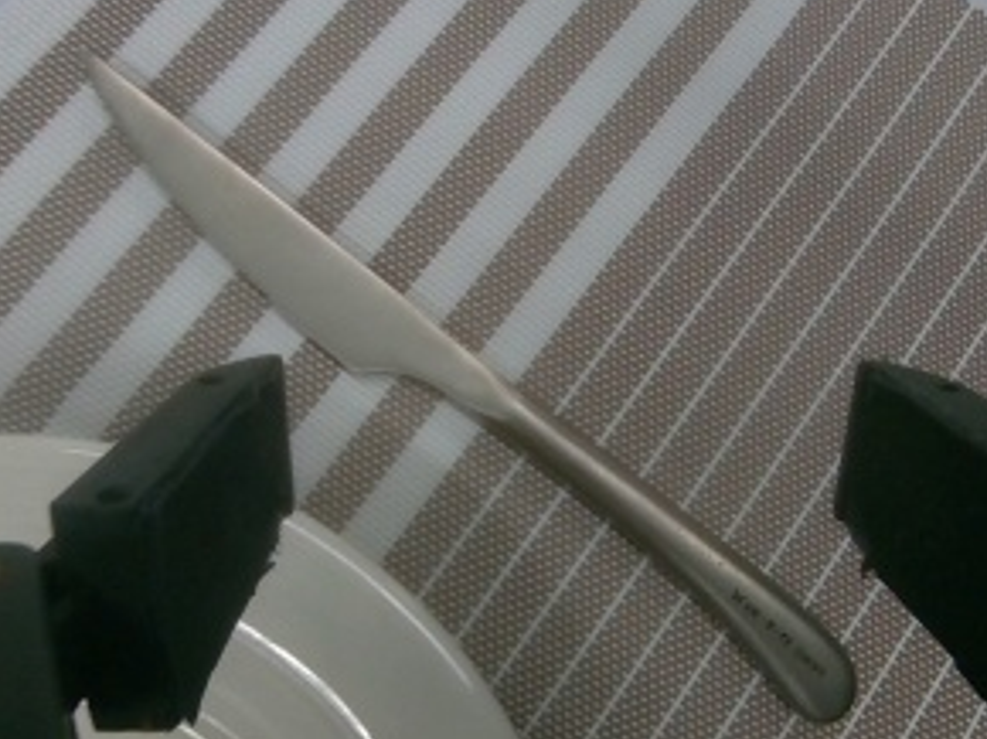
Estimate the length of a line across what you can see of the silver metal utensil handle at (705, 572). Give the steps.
True size ≈ 10.9 cm
Edge pixels: (505, 385), (848, 705)
Size in the image = √((848 − 505)² + (705 − 385)²) = 469 px
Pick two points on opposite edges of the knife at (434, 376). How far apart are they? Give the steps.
True size ≈ 21.5 cm
Edge pixels: (126, 137), (852, 701)
Size in the image = √((852 − 126)² + (701 − 137)²) = 919 px
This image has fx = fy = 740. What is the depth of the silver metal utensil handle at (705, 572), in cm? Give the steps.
Distance from the camera = focal length × true size / size in the image = 740 × 10.9 / 469 = 17.2 cm
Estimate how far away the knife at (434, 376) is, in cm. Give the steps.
Distance from the camera = focal length × true size / size in the image = 740 × 21.5 / 919 = 17.3 cm
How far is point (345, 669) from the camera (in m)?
0.14
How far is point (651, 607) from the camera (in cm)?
17.4
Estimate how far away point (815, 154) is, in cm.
18.9
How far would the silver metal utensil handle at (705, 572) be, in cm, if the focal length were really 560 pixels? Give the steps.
Distance from the camera = focal length × true size / size in the image = 560 × 10.9 / 469 = 13.0 cm
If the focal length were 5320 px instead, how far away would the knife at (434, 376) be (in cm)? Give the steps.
Distance from the camera = focal length × true size / size in the image = 5320 × 21.5 / 919 = 124.5 cm
